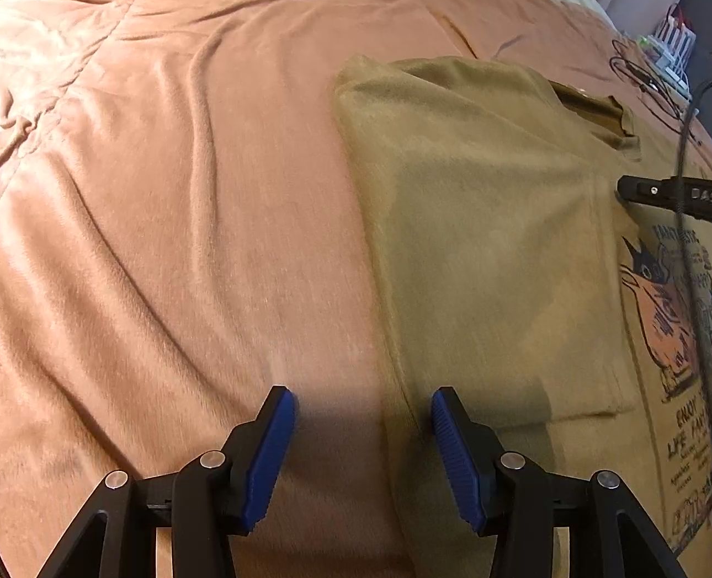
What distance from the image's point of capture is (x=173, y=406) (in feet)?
0.335

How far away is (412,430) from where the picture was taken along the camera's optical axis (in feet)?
0.357

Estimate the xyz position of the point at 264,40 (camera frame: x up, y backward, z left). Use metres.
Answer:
(0.205, -0.216, 0.075)

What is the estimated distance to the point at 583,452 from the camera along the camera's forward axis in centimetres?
10.8

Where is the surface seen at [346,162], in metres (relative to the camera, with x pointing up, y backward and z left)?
(0.064, -0.162, 0.005)

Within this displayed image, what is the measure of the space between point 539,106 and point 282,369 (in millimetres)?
266

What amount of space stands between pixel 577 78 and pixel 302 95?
0.342 meters

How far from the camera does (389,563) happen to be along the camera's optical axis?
0.089 m

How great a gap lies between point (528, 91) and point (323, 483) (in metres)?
0.298

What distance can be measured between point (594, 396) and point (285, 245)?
0.151 meters

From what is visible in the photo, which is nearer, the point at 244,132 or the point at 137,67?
the point at 244,132

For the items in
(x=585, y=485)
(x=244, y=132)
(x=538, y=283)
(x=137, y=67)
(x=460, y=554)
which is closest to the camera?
(x=585, y=485)

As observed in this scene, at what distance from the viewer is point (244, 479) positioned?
0.216ft

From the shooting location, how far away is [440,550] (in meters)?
0.090

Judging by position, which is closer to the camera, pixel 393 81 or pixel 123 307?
pixel 123 307

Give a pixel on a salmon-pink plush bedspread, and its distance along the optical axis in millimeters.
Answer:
(164, 198), 140 millimeters

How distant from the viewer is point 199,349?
0.372ft

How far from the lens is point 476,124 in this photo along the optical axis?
188mm
